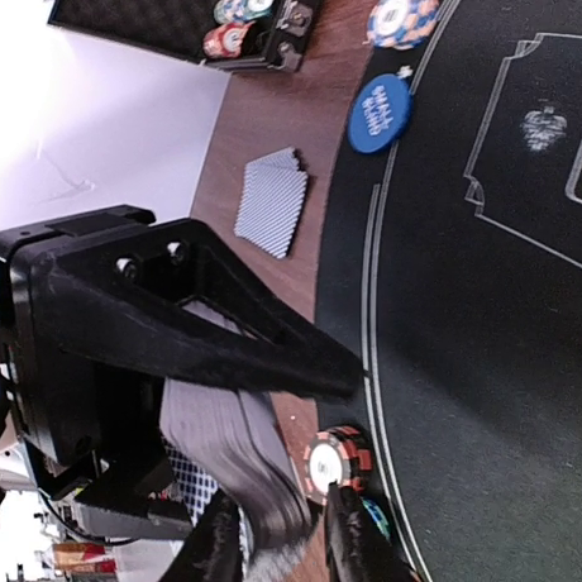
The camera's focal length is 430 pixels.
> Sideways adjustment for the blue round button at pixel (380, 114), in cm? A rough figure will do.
right by 5
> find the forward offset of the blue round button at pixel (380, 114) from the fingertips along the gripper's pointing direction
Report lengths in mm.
177
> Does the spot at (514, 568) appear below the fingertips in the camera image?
yes
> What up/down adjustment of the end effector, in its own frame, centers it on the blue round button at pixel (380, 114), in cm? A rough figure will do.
up by 8
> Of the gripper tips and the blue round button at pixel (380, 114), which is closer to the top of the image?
the blue round button at pixel (380, 114)
